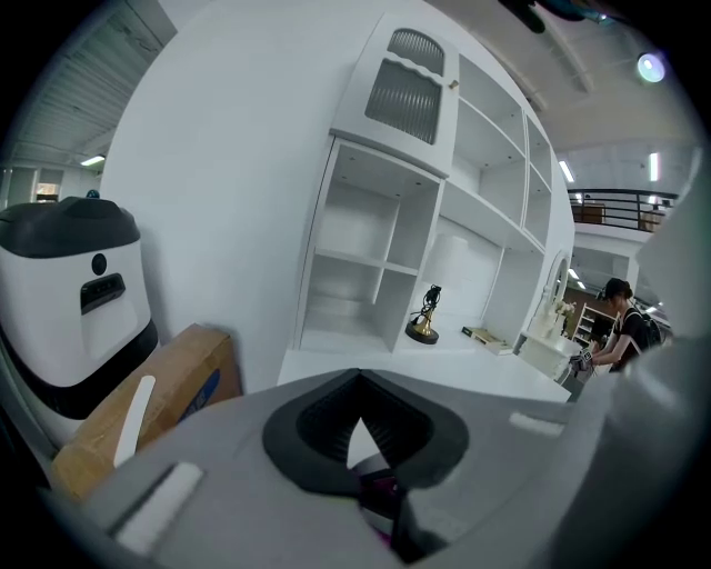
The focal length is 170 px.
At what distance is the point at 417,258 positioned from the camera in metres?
0.417

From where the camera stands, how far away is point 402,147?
299mm

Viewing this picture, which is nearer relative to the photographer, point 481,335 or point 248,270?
point 248,270

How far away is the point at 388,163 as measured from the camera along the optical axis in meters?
0.333

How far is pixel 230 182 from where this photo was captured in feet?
1.451

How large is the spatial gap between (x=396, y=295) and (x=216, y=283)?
64.8 centimetres

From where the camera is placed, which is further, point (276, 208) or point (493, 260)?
point (493, 260)

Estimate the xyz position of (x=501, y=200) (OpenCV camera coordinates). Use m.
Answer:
(0.592, -0.355, 0.521)

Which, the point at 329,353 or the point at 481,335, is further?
the point at 481,335

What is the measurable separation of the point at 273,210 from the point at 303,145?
0.252 metres

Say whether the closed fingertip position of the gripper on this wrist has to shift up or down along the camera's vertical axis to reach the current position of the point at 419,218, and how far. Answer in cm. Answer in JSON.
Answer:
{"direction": "up", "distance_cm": 24.2}

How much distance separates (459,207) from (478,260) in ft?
1.292

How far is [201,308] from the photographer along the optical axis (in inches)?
20.77

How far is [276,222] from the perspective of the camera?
515 millimetres

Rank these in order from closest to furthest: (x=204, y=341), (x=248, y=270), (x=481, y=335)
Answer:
(x=204, y=341) → (x=248, y=270) → (x=481, y=335)

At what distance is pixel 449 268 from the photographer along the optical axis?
491 millimetres

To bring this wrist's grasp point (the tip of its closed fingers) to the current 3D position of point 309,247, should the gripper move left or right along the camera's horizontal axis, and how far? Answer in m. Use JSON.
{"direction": "left", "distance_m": 0.108}

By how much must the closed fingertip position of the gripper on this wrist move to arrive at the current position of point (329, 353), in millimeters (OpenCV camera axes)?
(-80, 118, 296)

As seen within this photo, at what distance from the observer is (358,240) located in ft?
1.933

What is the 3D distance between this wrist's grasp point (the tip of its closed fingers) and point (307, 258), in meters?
0.279

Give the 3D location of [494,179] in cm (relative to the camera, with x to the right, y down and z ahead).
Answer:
(60.5, -47.4, 54.3)

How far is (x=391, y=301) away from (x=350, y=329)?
16.3 centimetres

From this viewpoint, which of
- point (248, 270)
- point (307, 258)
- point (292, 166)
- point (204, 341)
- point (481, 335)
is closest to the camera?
point (307, 258)

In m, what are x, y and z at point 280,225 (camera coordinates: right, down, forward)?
(-0.262, -0.208, 0.520)

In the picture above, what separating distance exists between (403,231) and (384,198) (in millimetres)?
164

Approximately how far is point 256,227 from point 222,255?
164 millimetres

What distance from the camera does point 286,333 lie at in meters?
0.626
